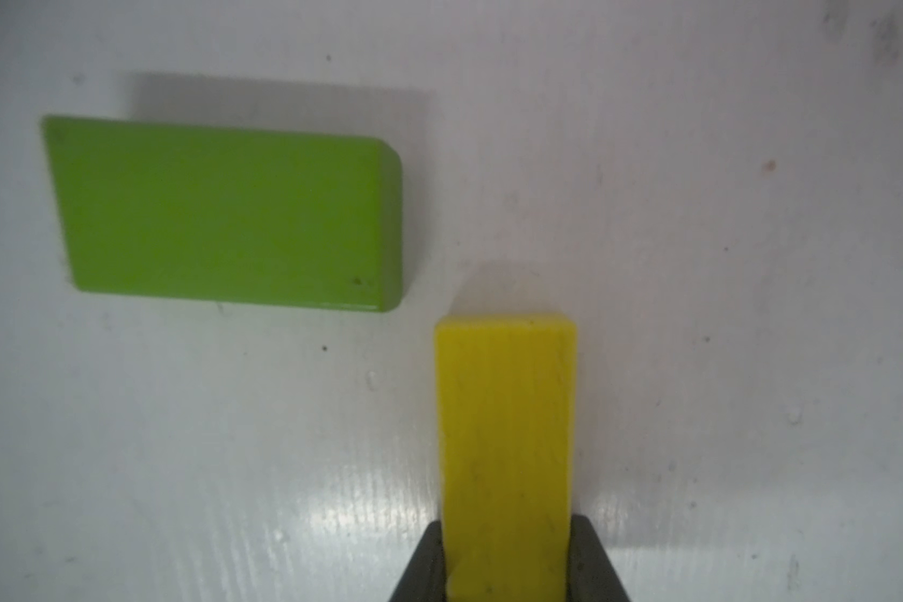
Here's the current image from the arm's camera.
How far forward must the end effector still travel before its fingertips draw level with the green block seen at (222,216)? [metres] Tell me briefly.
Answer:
About 0.006 meters, forward only.
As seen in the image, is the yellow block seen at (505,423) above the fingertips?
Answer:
Yes.
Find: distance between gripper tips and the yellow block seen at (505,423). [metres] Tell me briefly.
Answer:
Estimated at 0.038 meters.
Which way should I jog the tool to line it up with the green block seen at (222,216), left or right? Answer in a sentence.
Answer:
The answer is left.
